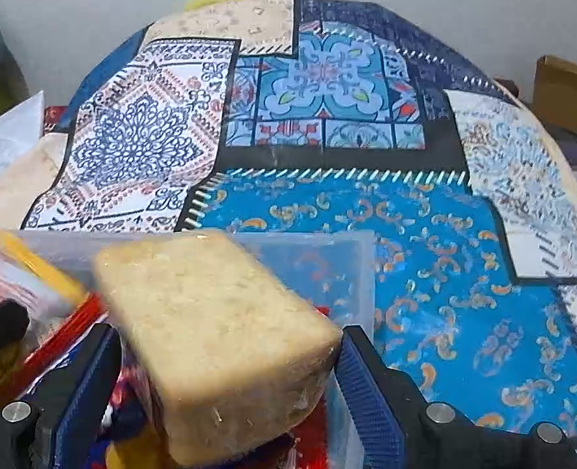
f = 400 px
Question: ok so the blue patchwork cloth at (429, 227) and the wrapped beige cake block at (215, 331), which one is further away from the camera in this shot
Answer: the blue patchwork cloth

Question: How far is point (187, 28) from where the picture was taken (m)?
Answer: around 0.443 m

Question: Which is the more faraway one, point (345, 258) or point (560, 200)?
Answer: point (560, 200)

